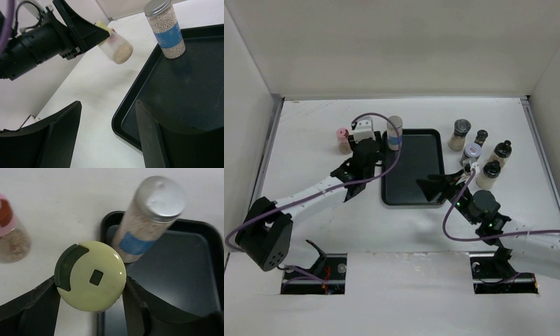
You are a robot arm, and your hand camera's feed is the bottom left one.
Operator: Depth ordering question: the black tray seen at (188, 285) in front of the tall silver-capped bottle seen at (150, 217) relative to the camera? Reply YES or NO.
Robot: NO
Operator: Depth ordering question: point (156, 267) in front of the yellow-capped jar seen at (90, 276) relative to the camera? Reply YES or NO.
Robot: NO
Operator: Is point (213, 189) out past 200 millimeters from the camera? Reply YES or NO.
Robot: YES
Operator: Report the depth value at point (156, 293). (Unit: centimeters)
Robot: 33.4 centimeters
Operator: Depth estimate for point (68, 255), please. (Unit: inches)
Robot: 5.0 inches
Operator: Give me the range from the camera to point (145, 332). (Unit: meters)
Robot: 0.075 meters
